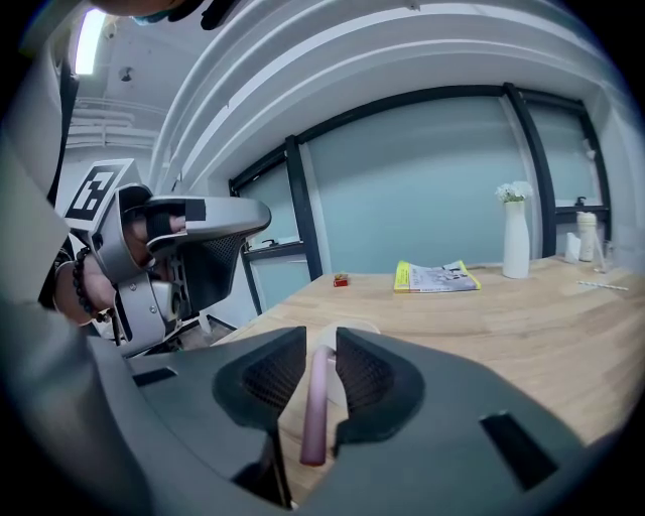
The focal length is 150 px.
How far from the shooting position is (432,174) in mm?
698

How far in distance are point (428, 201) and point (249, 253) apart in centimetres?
156.6

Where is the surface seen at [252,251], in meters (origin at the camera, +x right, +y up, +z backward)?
(-0.731, 0.028, -1.441)

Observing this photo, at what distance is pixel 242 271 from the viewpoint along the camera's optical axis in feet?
5.020

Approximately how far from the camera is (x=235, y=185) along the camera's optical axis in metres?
1.363

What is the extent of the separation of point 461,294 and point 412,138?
0.893 metres

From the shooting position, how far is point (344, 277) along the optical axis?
60.3 centimetres

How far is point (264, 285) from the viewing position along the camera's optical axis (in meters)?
1.507

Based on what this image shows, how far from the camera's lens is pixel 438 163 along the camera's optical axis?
667 millimetres

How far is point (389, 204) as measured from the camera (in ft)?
2.794

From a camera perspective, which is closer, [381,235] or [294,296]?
[294,296]

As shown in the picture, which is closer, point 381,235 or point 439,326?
point 439,326

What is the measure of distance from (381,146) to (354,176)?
25.8cm

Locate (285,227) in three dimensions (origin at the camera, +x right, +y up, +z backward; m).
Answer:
(-0.330, 0.226, -1.237)

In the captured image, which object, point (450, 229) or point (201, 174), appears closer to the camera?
point (450, 229)

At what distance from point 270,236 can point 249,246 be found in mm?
345

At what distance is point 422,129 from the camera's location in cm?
65.2

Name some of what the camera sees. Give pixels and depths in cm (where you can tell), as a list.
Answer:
- straw (313, 403)
- small red box (343, 280): 57.1 cm
- yellow booklet (435, 276): 43.1 cm
- white vase (514, 239)
